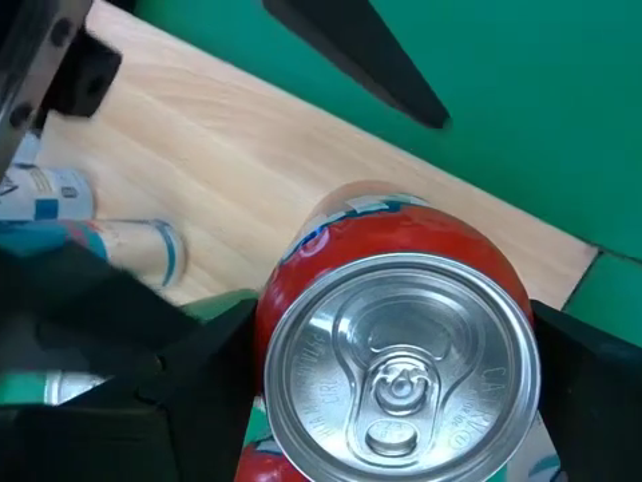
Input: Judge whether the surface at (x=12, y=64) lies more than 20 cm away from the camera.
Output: No
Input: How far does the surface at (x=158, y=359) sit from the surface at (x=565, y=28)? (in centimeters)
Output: 32.8 cm
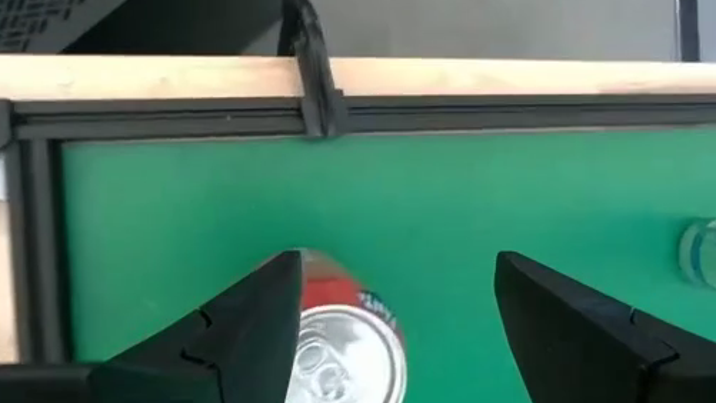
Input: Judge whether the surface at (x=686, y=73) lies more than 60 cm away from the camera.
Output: No
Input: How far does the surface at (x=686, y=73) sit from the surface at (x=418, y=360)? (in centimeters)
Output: 30.0 cm
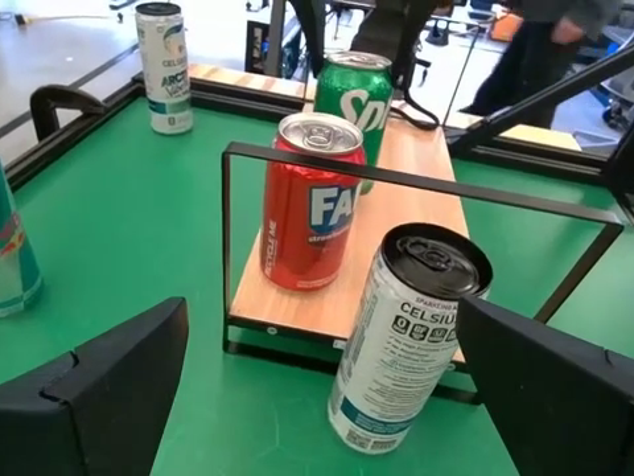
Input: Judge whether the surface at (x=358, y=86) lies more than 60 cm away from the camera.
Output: No
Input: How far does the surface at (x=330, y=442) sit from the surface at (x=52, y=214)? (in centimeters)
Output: 34.7 cm
